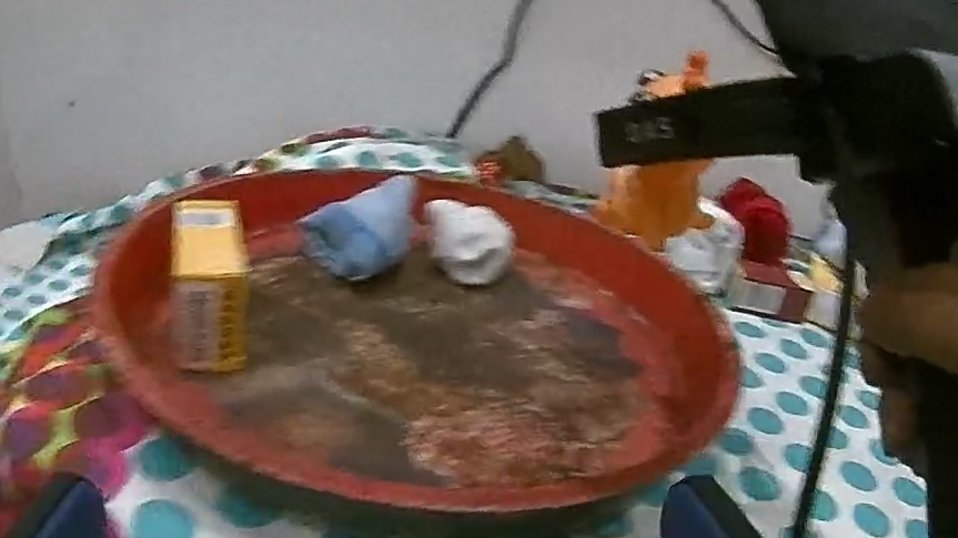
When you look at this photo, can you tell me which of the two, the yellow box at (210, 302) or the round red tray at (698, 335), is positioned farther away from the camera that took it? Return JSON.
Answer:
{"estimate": "round red tray"}
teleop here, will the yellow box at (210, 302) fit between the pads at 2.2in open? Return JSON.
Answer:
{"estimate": true}
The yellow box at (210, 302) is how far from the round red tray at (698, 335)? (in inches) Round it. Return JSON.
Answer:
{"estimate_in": 10}
